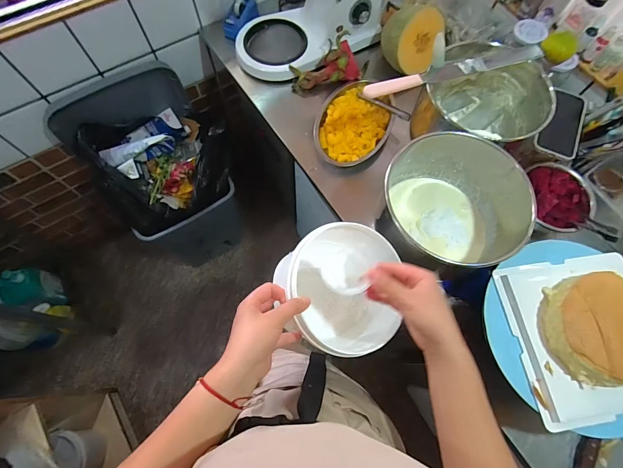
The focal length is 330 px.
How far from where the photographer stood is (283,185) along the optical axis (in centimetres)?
111.6

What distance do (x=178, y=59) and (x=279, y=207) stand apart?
0.561 m

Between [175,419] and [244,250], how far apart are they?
113.8cm

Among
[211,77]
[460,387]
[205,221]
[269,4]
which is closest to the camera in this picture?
[460,387]

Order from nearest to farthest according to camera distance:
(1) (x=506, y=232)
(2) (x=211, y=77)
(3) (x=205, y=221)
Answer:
(1) (x=506, y=232) → (2) (x=211, y=77) → (3) (x=205, y=221)

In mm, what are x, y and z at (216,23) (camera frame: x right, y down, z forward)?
(-264, -584, 924)

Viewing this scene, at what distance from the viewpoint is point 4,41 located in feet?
2.402

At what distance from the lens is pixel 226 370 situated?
352mm

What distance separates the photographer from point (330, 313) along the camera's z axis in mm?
583

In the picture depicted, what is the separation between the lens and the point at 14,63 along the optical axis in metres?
0.768

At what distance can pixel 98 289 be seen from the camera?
1410 millimetres

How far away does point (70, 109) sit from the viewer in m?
0.890

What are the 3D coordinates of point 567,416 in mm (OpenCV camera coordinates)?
(366, 261, 469)

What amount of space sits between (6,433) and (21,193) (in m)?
0.690

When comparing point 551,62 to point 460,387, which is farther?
point 551,62

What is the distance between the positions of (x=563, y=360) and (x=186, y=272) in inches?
53.65

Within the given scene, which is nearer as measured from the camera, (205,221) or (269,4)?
(269,4)

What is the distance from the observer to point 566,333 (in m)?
0.463

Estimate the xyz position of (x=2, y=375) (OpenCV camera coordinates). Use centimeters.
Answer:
(-120.4, 54.9, 128.8)

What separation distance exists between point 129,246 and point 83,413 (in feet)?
2.100

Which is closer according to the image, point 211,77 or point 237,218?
point 211,77

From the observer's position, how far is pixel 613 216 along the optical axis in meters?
0.680

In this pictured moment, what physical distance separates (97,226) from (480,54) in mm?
1426
